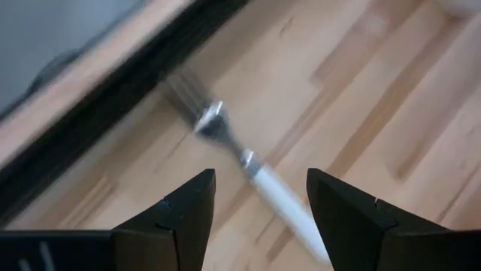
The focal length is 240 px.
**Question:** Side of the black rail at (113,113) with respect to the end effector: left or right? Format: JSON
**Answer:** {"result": "left"}

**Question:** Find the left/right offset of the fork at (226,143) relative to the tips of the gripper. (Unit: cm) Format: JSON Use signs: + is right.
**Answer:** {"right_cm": -2.0}

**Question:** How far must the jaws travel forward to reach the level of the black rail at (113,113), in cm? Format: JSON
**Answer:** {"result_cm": 4.2}

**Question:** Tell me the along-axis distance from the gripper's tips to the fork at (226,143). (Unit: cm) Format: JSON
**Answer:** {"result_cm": 5.2}

